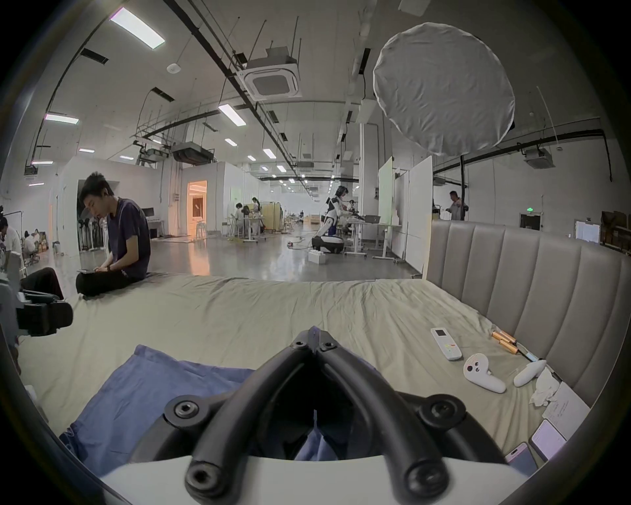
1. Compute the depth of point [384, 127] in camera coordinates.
~515.8 cm
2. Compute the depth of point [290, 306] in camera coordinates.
~67.3 cm
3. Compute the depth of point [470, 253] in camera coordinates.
~59.3 cm
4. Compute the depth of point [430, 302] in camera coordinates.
~67.6 cm
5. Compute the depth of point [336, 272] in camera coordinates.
~279.4 cm
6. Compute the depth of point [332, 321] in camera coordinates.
~57.6 cm
